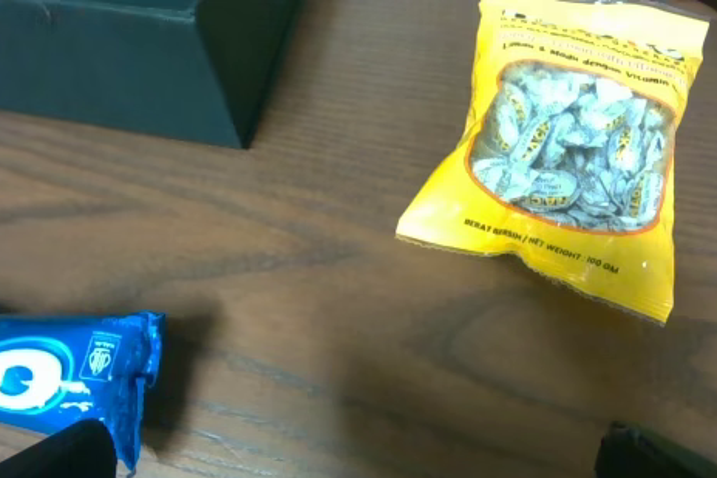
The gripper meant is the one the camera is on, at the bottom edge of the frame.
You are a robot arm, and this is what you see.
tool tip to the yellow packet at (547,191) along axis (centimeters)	13
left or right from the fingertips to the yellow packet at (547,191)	right
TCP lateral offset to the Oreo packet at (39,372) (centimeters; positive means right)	-11
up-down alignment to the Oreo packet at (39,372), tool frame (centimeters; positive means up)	-3
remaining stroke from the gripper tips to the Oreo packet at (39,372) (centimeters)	7
